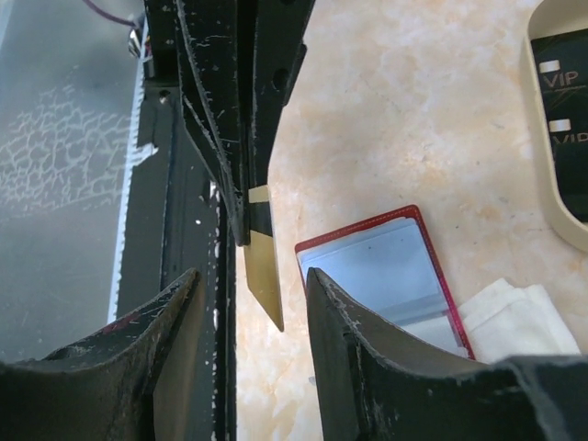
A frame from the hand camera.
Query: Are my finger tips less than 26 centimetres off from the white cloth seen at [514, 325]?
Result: Yes
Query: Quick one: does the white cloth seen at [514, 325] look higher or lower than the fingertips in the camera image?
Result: Lower
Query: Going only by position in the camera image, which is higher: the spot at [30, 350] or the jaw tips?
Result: The jaw tips
